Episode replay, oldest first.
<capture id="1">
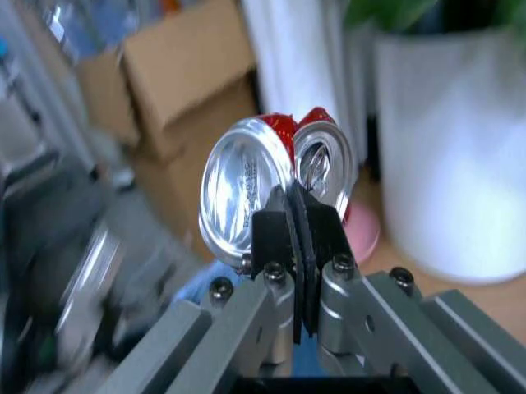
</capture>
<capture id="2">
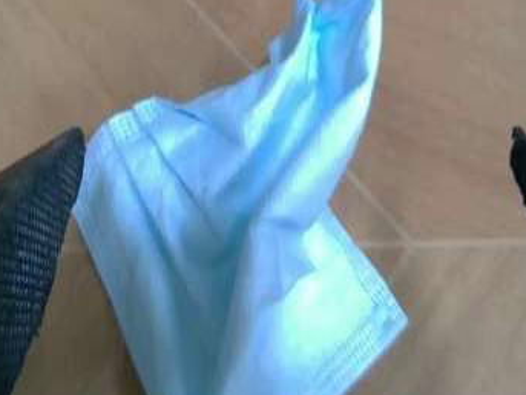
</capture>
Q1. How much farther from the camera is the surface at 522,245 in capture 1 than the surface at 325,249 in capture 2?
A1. 35.3 cm

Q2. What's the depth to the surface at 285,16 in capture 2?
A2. 24.1 cm

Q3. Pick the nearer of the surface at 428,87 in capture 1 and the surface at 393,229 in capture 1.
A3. the surface at 428,87 in capture 1

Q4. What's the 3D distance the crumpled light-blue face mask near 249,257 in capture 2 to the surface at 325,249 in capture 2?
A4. 4.2 cm

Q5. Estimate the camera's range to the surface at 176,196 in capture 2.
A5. 18.6 cm

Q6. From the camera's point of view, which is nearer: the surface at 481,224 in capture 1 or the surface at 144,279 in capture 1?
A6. the surface at 481,224 in capture 1

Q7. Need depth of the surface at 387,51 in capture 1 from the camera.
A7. 54.8 cm

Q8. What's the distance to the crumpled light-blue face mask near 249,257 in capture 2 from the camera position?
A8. 16.6 cm

